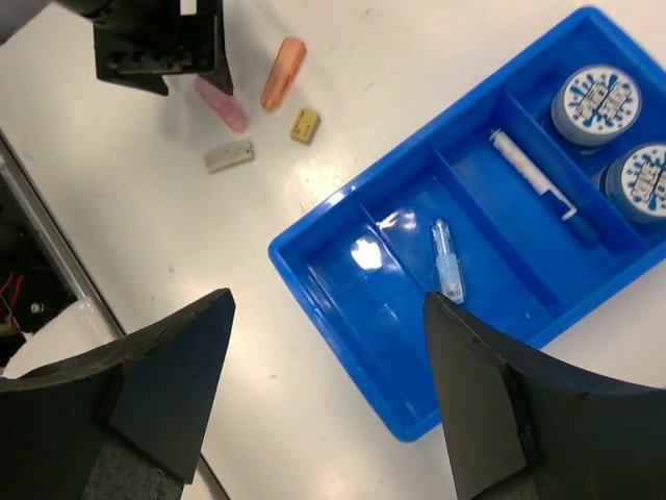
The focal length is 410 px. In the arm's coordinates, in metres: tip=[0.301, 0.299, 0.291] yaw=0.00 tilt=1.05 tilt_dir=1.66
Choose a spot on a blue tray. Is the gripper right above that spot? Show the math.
Blue tray: at (359, 297)
Going straight down, the gripper lands at: (376, 310)
Offset right in the picture ≈ -0.017 m
Offset up in the picture ≈ 0.013 m
Picture right, in the arm's axes = (cos(yaw), sin(yaw)) = (cos(0.00), sin(0.00)) = (1.000, 0.000)
Picture up, in the arm's axes = (-sin(yaw), cos(yaw)) = (0.000, 1.000)
Move = offset right × picture right + offset up × picture up = -0.017 × (1.000, 0.000) + 0.013 × (0.000, 1.000) = (-0.017, 0.013) m
New position = tip + move = (0.301, 0.299) + (-0.017, 0.013) = (0.284, 0.312) m
Distance to move = √((-0.017)² + 0.013²) = 0.021 m
Lined up (within 0.02 m)? 0.021 ≥ 0.02, so no
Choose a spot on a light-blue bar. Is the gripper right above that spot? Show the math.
Light-blue bar: at (447, 263)
Going straight down, the gripper lands at: (376, 310)
Offset right in the picture ≈ 0.070 m
Offset up in the picture ≈ 0.045 m
Picture right, in the arm's axes = (cos(yaw), sin(yaw)) = (cos(0.00), sin(0.00)) = (1.000, 0.000)
Picture up, in the arm's axes = (-sin(yaw), cos(yaw)) = (0.000, 1.000)
Move = offset right × picture right + offset up × picture up = 0.070 × (1.000, 0.000) + 0.045 × (0.000, 1.000) = (0.070, 0.045) m
New position = tip + move = (0.301, 0.299) + (0.070, 0.045) = (0.371, 0.344) m
Distance to move = √(0.070² + 0.045²) = 0.083 m
Lined up (within 0.02 m)? 0.083 ≥ 0.02, so no
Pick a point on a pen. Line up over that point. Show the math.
Pen: at (536, 177)
Going straight down, the gripper lands at: (376, 310)
Offset right in the picture ≈ 0.155 m
Offset up in the picture ≈ 0.125 m
Picture right, in the arm's axes = (cos(yaw), sin(yaw)) = (cos(0.00), sin(0.00)) = (1.000, 0.000)
Picture up, in the arm's axes = (-sin(yaw), cos(yaw)) = (0.000, 1.000)
Move = offset right × picture right + offset up × picture up = 0.155 × (1.000, 0.000) + 0.125 × (0.000, 1.000) = (0.155, 0.125) m
New position = tip + move = (0.301, 0.299) + (0.155, 0.125) = (0.456, 0.424) m
Distance to move = √(0.155² + 0.125²) = 0.199 m
Lined up already (within 0.02 m)? 0.199 ≥ 0.02, so no
